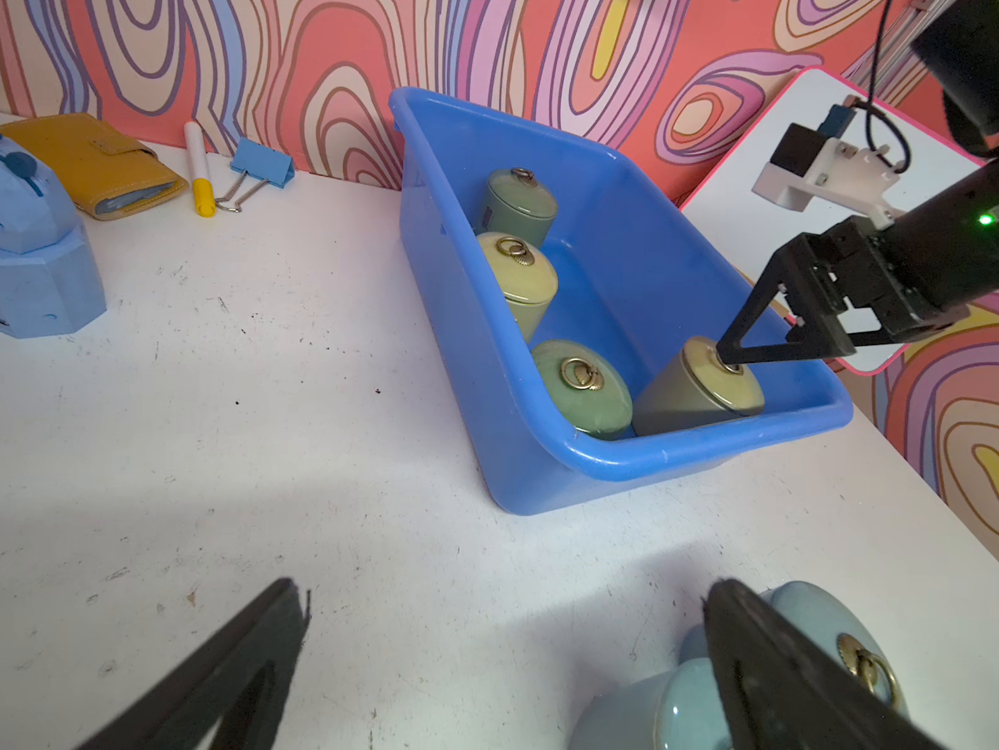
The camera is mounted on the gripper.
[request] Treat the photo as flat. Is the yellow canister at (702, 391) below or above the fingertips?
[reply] The yellow canister at (702, 391) appears above the fingertips in the photo.
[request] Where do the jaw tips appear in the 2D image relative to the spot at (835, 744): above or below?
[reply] In the 2D image, the jaw tips are above the spot at (835, 744).
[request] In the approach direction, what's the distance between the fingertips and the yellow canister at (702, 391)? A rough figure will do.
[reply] Looks like 24 centimeters.
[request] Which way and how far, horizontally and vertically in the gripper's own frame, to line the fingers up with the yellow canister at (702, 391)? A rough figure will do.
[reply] Go 16 centimeters right and 9 centimeters down.
